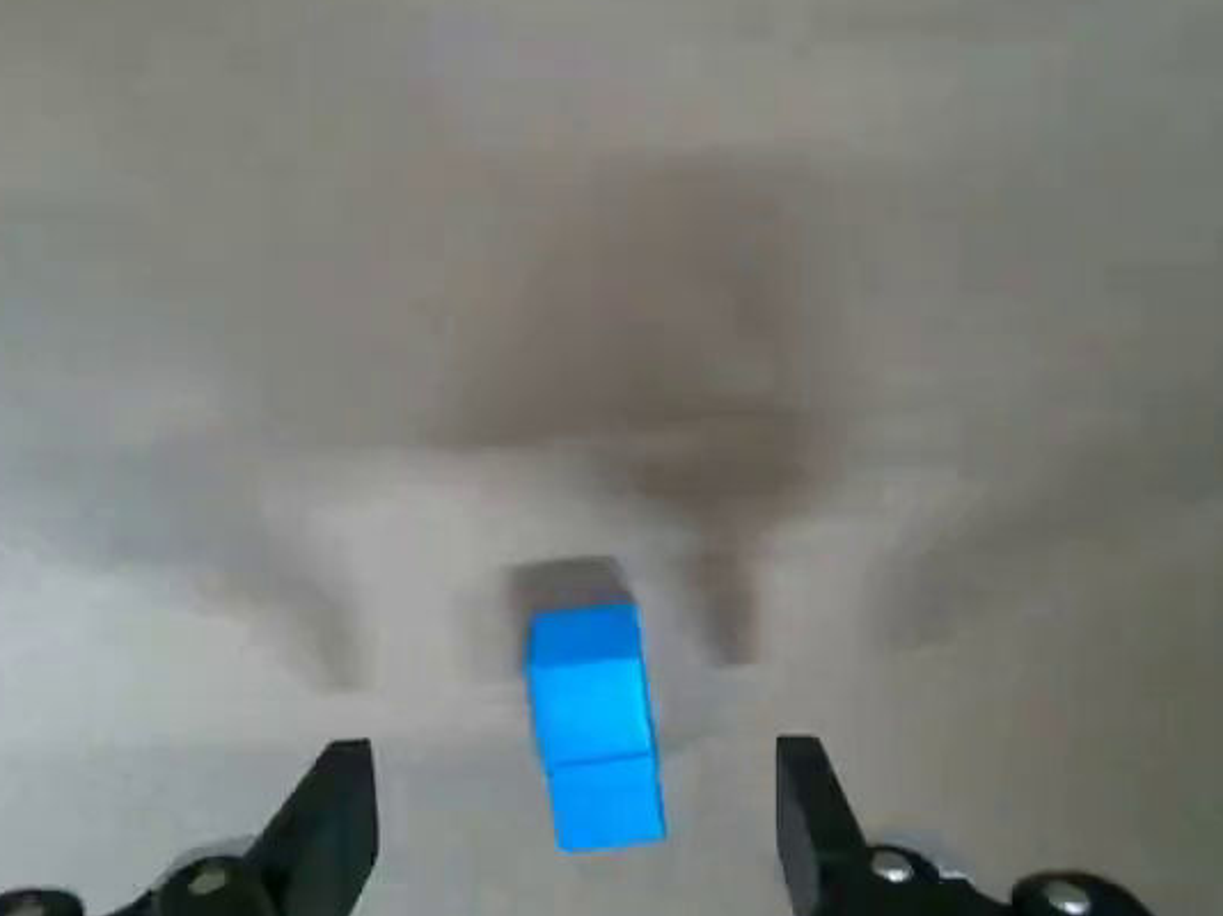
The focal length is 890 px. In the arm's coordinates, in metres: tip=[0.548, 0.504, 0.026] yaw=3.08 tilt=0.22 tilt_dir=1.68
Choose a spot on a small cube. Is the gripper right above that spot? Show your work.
Small cube: at (605, 800)
Spot straight below the gripper: (581, 758)
Error right in the image ~ 0.004 m
Error up in the image ~ -0.003 m
Image right, in the arm's axes = (cos(yaw), sin(yaw)) = (cos(3.08), sin(3.08)) = (-0.998, 0.062)
Image up, in the arm's axes = (-sin(yaw), cos(yaw)) = (-0.062, -0.998)
Move = error right * image right + error up * image up = 0.004 * (-0.998, 0.062) + (-0.003) * (-0.062, -0.998) = (-0.004, 0.003) m
Goal = tip + move = (0.548, 0.504) + (-0.004, 0.003) = (0.544, 0.507) m
Distance to move = sqrt((-0.004)**2 + 0.003**2) = 0.005 m
Lined up (within 0.02 m)? 0.005 < 0.02, so yes
